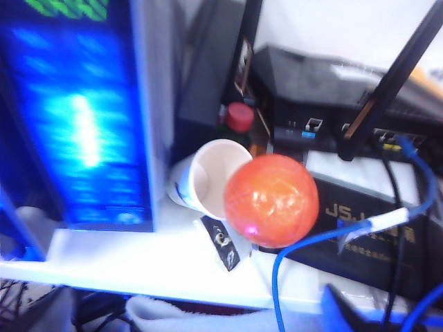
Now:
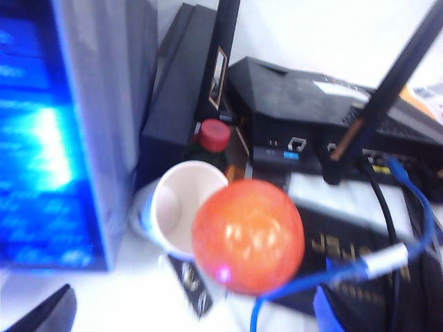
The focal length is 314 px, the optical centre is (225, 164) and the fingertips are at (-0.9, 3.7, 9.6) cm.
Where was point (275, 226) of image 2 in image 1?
[294, 192]
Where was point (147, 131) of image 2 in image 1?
[181, 114]
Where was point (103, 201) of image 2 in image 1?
[155, 172]
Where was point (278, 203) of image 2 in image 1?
[297, 173]
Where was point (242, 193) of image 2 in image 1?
[266, 165]
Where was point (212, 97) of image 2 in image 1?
[237, 83]
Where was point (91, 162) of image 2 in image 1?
[149, 138]
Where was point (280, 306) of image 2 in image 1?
[297, 264]
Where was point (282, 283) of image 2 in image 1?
[299, 238]
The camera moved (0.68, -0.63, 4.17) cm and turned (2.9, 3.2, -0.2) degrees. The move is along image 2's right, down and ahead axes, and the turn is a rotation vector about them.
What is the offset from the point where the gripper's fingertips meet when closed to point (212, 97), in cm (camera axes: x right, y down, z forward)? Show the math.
Match in image 1: (237, 83)
Lens distortion: small
Without the rotation = (237, 83) rotated by (-2.9, -3.2, 0.2) degrees = (220, 100)
Shift in x = 220 - 212 = 8 px, too small to triangulate
Depth by eye ≈ 30.7 cm
Right of the camera = (x - centre x) · depth / focal length = (212 - 225) · 30.7 / 314 = -1.3 cm
Down from the camera = (y - centre y) · depth / focal length = (97 - 164) · 30.7 / 314 = -6.6 cm
From the fingertips = (right, down, depth) - fingertips = (-1.3, -6.6, 30.7) - (-0.9, 3.7, 9.6) = (-0.4, -10.3, 21.1) cm
Between the fingers? no
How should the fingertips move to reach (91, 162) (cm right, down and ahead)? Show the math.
Match in image 1: (149, 138)
Lens distortion: small
Without the rotation = (149, 138) rotated by (-2.9, -3.2, 0.2) degrees = (130, 153)
Shift in x = 130 - 91 = 39 px
Pixels from centre = 130 - 225 = -95 px
Depth = (focal length · move right - pixels from centre · move ahead) / shift = (314 · 0.68 - (-95) · 4.17) / 39 = (213.52 - (-396.15)) / 39 = 609.67 / 39 = 15.6 cm
Right of the camera = (x - centre x) · depth / focal length = (91 - 225) · 15.6 / 314 = -6.7 cm
Down from the camera = (y - centre y) · depth / focal length = (162 - 164) · 15.6 / 314 = -0.1 cm
From the fingertips = (right, down, depth) - fingertips = (-6.7, -0.1, 15.6) - (-0.9, 3.7, 9.6) = (-5.8, -3.8, 6.0) cm
Between the fingers? no
